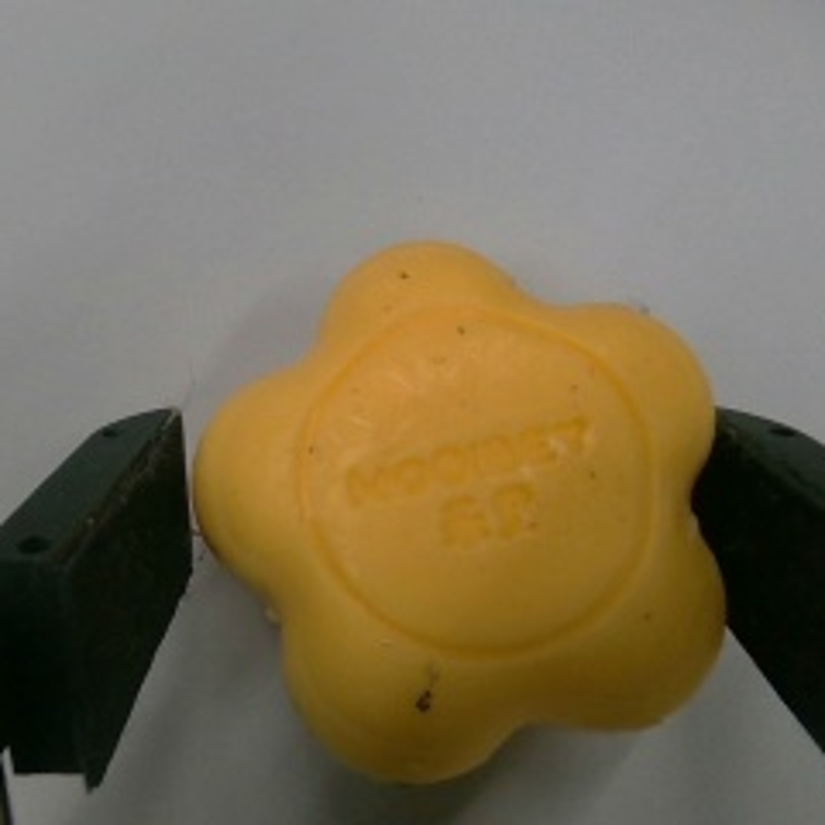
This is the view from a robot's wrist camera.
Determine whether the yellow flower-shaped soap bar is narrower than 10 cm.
Yes

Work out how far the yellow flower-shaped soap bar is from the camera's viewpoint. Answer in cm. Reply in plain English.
I'd say 8.0 cm.

